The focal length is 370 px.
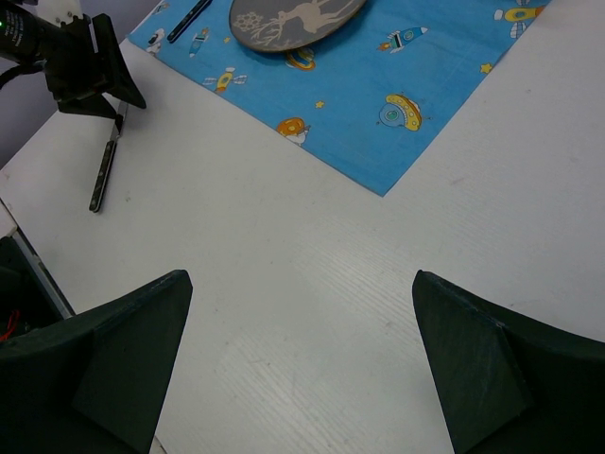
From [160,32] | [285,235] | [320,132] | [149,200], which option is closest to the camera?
[285,235]

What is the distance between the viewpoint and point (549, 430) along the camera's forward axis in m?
0.066

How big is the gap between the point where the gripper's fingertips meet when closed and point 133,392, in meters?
0.071

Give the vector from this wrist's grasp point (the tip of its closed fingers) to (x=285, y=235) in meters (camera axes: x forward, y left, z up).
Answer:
(0.233, 0.015, 0.011)

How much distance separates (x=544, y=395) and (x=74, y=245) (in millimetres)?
532

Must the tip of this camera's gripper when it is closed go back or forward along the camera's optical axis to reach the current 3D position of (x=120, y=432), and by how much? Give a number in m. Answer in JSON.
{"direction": "back", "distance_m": 0.055}

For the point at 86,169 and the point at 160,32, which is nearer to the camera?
the point at 86,169

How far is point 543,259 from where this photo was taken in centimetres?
29.5

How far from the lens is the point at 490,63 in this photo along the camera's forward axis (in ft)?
1.250

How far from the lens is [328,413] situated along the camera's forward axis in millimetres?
302

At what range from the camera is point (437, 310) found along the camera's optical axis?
0.120m

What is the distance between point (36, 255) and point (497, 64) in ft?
1.995

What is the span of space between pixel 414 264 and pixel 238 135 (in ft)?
0.863

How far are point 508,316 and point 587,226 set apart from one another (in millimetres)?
269

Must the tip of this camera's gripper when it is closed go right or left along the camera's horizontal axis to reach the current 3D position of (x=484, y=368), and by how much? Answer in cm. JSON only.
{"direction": "right", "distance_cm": 4.5}

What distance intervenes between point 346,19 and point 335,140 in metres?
0.162

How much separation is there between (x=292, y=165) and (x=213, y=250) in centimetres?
12.6

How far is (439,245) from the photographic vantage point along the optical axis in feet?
1.071

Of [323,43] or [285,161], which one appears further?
[323,43]

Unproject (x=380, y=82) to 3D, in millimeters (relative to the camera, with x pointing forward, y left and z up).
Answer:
(418, -92, 161)

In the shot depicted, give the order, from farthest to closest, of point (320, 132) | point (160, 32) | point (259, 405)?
point (160, 32), point (320, 132), point (259, 405)

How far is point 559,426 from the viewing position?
0.209 ft

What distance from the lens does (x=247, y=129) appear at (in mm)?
459

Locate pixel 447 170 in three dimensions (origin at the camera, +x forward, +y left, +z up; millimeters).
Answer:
(351, -140, 52)

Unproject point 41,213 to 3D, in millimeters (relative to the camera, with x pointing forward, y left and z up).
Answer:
(529, 370, 18)

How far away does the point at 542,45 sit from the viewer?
370mm

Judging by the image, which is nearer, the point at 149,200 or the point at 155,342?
the point at 155,342
